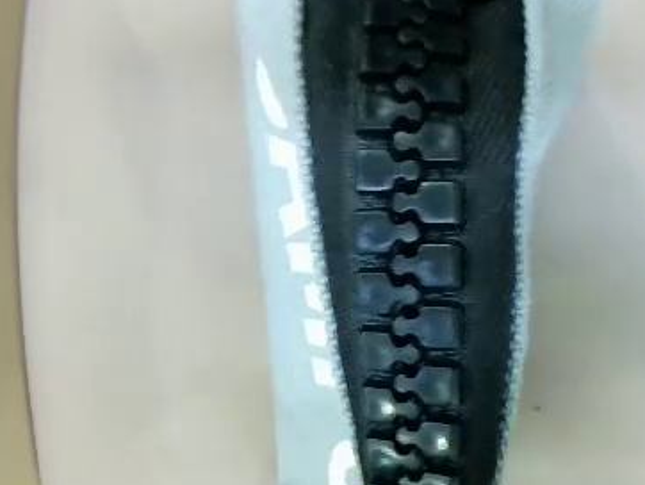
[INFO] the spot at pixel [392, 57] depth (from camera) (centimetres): 8.2
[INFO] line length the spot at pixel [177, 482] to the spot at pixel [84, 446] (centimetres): 3.7
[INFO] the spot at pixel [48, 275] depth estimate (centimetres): 20.9
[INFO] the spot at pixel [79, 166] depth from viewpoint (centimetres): 20.2
